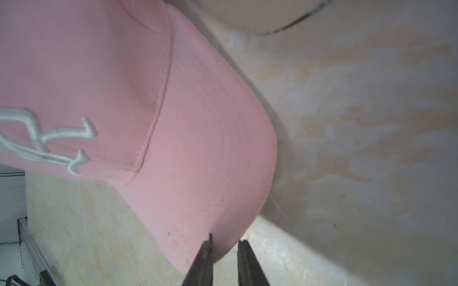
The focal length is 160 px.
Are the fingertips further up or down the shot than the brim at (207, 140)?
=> down
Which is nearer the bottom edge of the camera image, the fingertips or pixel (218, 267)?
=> pixel (218, 267)
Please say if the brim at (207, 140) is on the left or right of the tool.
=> left
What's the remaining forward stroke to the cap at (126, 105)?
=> 4.6cm
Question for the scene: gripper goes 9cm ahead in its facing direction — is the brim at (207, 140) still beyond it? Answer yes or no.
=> no
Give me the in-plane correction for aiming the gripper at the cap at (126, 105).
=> left by 6.8cm and up by 6.6cm
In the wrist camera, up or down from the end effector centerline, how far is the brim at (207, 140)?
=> up by 4.5cm
